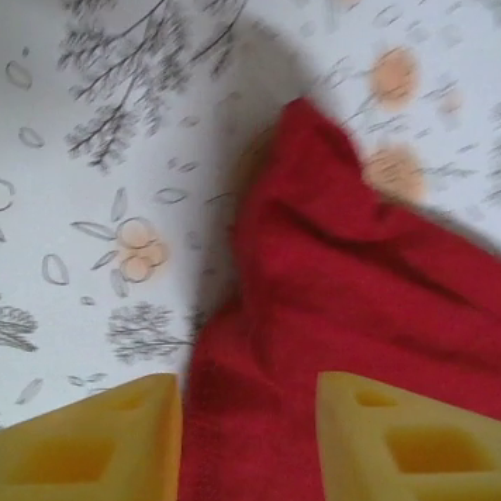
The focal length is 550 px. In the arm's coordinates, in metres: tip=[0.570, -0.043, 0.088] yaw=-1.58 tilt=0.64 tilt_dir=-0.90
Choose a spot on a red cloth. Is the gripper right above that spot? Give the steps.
Red cloth: pixel (390, 308)
Where the gripper would land: (128, 309)
Error right in the picture ≈ 0.083 m
Error up in the picture ≈ -0.009 m
Picture right, in the arm's axes = (cos(yaw), sin(yaw)) = (cos(-1.58), sin(-1.58)) = (-0.009, -1.000)
Picture up, in the arm's axes = (-sin(yaw), cos(yaw)) = (1.000, -0.009)
Move = error right * picture right + error up * picture up = 0.083 * (-0.009, -1.000) + (-0.009) * (1.000, -0.009) = (-0.010, -0.083) m
Goal = tip + move = (0.570, -0.043) + (-0.010, -0.083) = (0.560, -0.126) m
Length of the move = sqrt((-0.010)^2 + (-0.083)^2) = 0.084 m
Lined up (within 0.02 m)? 0.084 >= 0.02, so no
